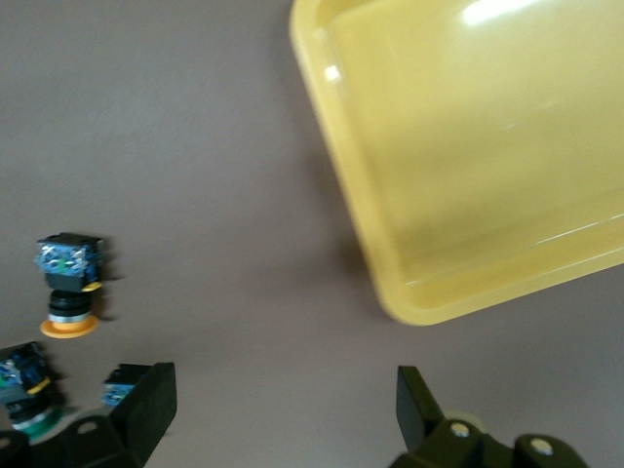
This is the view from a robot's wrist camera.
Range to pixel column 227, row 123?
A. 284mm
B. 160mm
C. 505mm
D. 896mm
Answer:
A.
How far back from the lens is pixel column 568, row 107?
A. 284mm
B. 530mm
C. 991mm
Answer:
A.
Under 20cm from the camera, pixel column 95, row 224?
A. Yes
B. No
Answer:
B.
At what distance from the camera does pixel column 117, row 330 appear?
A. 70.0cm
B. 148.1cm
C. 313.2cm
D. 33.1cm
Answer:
D.
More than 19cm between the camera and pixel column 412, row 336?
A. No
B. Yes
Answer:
B.
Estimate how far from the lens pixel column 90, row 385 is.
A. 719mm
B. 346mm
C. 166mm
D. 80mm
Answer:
B.
